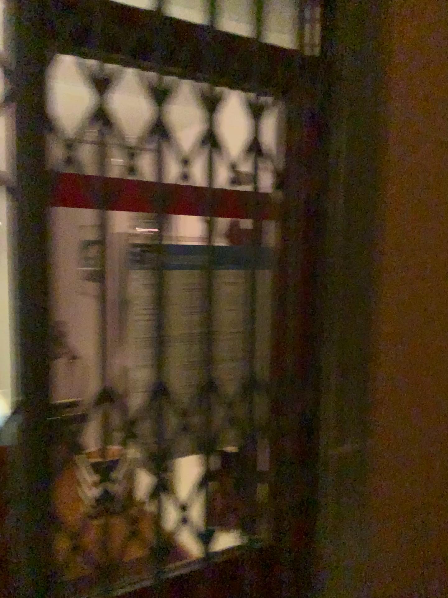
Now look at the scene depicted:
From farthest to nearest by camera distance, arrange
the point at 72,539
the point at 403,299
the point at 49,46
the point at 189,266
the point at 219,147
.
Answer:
1. the point at 219,147
2. the point at 403,299
3. the point at 189,266
4. the point at 72,539
5. the point at 49,46

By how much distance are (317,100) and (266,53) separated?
0.65 ft

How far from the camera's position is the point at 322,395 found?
1467mm

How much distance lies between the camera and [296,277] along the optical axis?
1457 millimetres

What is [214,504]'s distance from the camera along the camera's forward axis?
1.29m

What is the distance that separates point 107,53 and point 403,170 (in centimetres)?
88

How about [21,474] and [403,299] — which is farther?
[403,299]

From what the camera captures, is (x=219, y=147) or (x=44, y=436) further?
(x=219, y=147)

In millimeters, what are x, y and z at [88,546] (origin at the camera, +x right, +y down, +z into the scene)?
(-301, 569, 1116)

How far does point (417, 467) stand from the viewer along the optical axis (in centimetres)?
161

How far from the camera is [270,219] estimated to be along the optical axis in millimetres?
1367

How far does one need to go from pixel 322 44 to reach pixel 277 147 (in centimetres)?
34

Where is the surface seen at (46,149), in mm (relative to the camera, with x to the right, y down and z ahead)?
(-364, -295, 1028)

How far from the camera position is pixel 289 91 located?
54.3 inches

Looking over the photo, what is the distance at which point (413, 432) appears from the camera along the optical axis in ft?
5.20

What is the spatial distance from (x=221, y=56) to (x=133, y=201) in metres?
0.44

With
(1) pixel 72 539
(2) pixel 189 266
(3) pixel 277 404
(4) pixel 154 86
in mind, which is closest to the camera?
(1) pixel 72 539

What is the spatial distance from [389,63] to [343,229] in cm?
47

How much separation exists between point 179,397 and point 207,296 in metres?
0.28

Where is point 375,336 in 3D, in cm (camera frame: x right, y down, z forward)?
(44, 13, 144)

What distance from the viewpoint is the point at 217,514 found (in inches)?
51.2

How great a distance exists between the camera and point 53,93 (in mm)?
997

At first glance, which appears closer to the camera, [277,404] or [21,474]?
[21,474]
